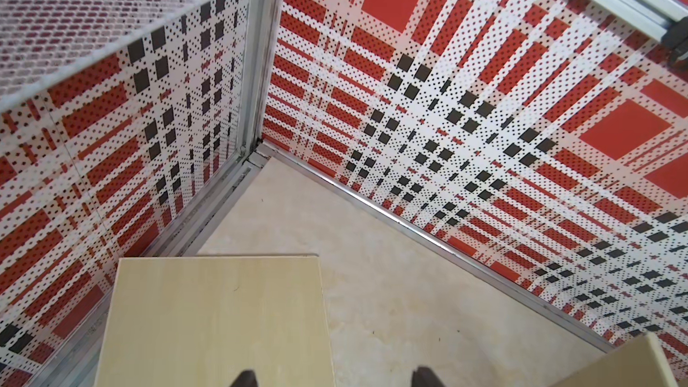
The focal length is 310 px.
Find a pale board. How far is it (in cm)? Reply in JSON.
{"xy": [209, 317], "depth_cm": 43.9}
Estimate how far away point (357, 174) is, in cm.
65.9
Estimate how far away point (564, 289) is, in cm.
68.3
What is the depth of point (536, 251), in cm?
63.8
